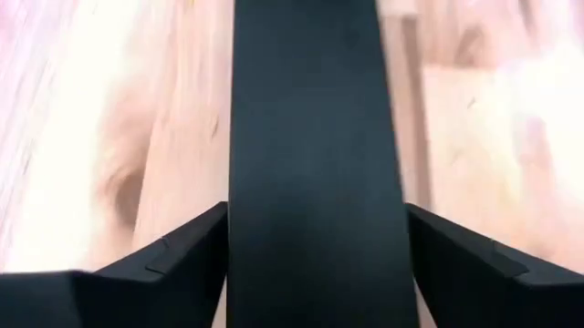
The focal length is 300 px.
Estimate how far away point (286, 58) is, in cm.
10.0
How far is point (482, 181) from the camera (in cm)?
14.3
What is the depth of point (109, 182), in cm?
12.8
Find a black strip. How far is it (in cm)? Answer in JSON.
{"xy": [321, 274], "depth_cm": 8.0}
